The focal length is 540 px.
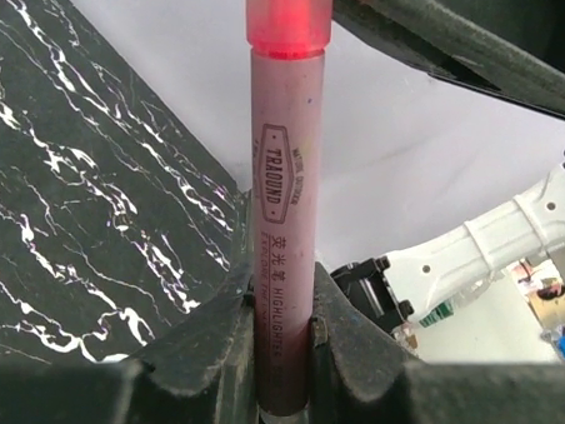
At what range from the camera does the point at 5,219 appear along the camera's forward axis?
0.353 m

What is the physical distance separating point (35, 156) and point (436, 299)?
35.7 centimetres

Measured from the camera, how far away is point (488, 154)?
76.9cm

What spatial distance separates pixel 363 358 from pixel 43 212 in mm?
359

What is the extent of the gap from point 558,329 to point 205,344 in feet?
9.929

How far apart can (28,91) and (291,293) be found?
42.3 centimetres

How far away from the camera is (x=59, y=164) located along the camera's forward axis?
16.96 inches

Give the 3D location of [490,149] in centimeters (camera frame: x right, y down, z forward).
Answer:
(29.8, -8.9, 76.6)

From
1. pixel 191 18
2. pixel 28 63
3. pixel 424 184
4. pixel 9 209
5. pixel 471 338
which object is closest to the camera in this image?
pixel 9 209

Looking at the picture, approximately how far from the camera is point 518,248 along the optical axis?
0.470m

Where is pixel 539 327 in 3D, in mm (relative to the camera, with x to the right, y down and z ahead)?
(1256, 561, 2618)

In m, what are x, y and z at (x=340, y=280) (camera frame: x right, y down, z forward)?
(0.055, 0.064, 0.509)

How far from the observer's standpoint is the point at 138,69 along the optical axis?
2.162 ft

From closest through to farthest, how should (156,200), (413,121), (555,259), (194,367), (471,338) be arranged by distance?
(194,367), (156,200), (413,121), (555,259), (471,338)

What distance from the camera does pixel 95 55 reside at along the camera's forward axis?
22.78 inches

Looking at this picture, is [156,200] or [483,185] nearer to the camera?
[156,200]

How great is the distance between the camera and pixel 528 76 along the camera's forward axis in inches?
3.78

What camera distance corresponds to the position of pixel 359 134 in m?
0.744

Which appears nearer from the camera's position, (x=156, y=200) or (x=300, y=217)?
(x=300, y=217)

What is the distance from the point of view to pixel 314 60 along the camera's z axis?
0.076m

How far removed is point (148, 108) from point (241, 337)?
1.859 ft

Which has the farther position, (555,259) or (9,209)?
(555,259)

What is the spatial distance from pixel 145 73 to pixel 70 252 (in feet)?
1.102
